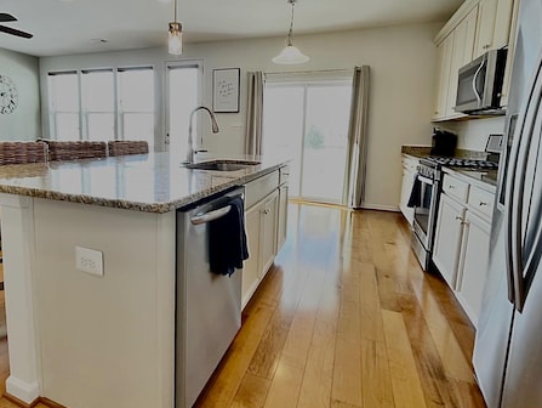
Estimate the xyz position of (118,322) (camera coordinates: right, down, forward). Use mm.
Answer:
(-536, 406, 1089)

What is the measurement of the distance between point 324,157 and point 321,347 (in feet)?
12.8

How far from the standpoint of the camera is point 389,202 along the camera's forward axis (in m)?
5.13

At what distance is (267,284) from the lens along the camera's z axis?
249cm

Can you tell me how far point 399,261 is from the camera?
3154 mm

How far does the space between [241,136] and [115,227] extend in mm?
4634

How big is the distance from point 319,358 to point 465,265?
113 cm

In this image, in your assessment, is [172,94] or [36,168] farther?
[172,94]

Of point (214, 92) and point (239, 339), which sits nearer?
point (239, 339)

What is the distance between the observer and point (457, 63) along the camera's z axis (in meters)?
3.65

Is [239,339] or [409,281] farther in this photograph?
[409,281]

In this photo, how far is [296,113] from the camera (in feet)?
17.4

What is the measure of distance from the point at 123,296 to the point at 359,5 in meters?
4.15

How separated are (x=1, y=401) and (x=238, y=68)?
507cm

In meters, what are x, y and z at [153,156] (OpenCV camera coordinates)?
(-1.04, -0.42, 2.64)

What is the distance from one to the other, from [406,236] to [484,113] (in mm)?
1476

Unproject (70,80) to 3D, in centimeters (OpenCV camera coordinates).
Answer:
(-430, -264, 610)

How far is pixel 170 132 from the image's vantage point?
5764 millimetres

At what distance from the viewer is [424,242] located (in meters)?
2.99

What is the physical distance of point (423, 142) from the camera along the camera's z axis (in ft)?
15.9

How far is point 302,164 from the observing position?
545 cm

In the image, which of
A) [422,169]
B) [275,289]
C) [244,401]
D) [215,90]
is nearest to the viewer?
[244,401]

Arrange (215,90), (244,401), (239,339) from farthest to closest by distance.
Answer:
1. (215,90)
2. (239,339)
3. (244,401)
